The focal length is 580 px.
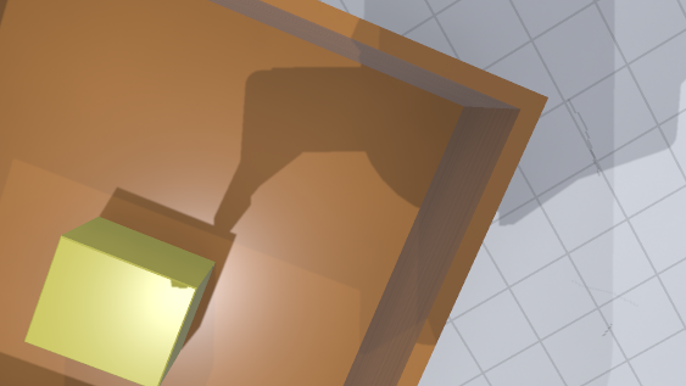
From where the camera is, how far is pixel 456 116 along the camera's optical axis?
180 mm

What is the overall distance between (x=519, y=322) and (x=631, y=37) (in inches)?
3.81

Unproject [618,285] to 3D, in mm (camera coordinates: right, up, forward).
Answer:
(91, -31, 193)

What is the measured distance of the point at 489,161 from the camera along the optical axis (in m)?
0.133

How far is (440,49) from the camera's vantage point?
0.179 m

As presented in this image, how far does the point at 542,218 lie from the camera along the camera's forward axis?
0.618ft

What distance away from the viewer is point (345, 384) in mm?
190

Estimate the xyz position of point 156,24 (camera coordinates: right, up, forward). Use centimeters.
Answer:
(-5.5, 5.0, 17.3)

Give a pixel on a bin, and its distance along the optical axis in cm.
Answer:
[223,174], 18.1 cm

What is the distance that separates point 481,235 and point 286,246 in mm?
74

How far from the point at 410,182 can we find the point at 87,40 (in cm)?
10.6

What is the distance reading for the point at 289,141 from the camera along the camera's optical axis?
0.180m

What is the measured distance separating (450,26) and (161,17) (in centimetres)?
8.7

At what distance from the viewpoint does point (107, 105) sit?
177 millimetres

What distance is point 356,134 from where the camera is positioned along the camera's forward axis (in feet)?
0.590

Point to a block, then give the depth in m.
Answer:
(118, 301), 0.159 m
